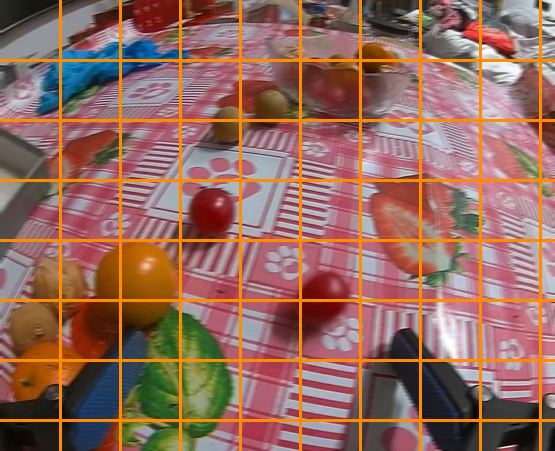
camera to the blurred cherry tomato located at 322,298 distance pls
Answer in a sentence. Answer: The photo places the blurred cherry tomato located at 322,298 at a depth of 10.8 cm.
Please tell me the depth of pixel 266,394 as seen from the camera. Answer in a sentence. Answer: Pixel 266,394 appears at a camera distance of 9.8 cm.
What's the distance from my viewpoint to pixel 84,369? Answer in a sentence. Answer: The camera sees pixel 84,369 at a depth of 6.9 cm.
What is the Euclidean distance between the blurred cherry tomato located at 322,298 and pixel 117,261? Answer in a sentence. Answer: The actual distance between the blurred cherry tomato located at 322,298 and pixel 117,261 is close to 8.0 cm.
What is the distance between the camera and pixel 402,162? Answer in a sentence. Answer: The depth of pixel 402,162 is 19.3 cm.
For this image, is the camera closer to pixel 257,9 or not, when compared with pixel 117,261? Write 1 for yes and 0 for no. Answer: 0
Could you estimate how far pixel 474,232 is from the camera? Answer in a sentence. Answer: Measured from the camera, pixel 474,232 is 15.5 cm away.
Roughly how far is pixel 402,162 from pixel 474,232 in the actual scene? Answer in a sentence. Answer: Pixel 402,162 and pixel 474,232 are 7.1 cm apart.
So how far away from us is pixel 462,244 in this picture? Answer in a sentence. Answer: From the viewpoint of this photo, pixel 462,244 is 14.8 cm away.
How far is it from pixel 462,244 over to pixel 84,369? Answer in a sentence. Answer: The Euclidean distance from pixel 462,244 to pixel 84,369 measures 19.0 cm.
